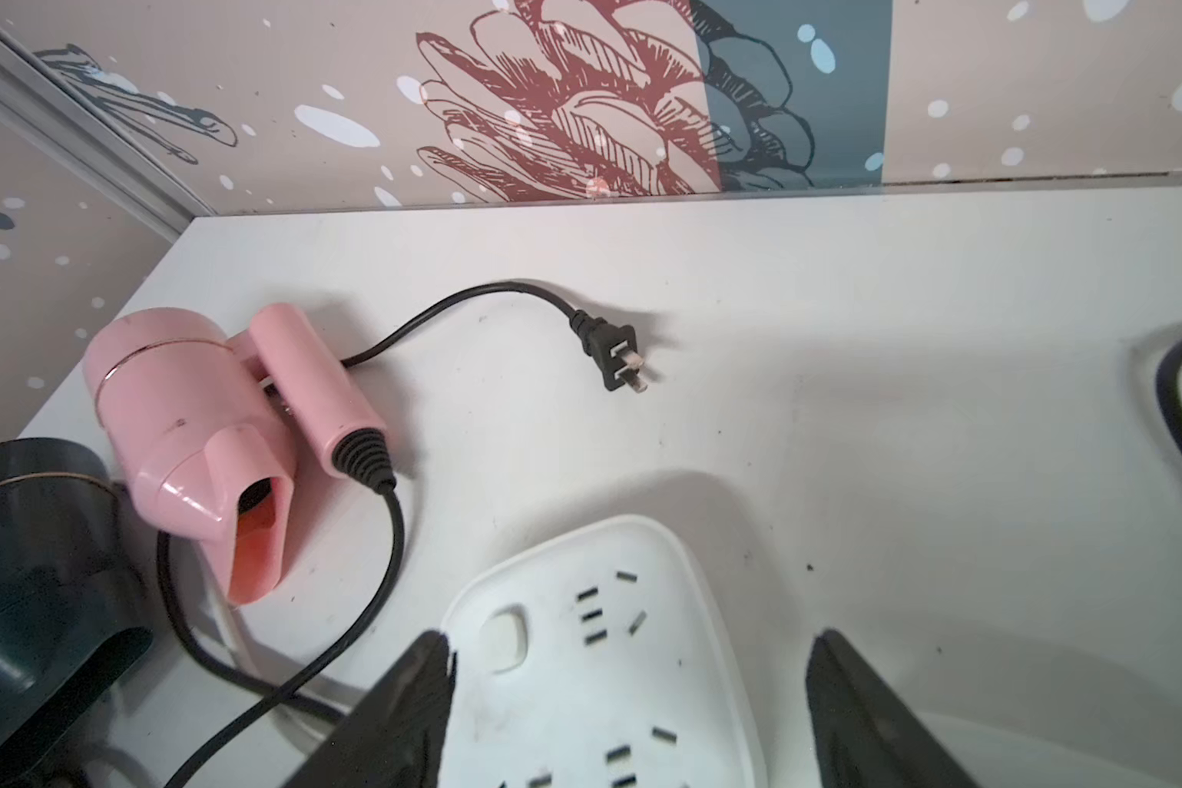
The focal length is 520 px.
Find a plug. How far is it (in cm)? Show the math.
Position in the image: (610, 343)
Edge pixels: (596, 317), (637, 392)
Span in the image = sqrt((637 - 596)^2 + (392 - 317)^2) = 85 px
Actual span: about 3.7 cm
Depth = focal length * actual span / span in the image = 520 * 3.7 / 85 = 22.6 cm
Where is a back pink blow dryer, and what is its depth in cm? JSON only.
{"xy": [190, 420], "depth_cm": 23.5}
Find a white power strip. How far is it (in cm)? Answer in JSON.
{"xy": [599, 721], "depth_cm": 15.5}
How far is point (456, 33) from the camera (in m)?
0.290
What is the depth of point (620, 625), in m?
0.166
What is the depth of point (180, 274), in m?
0.446
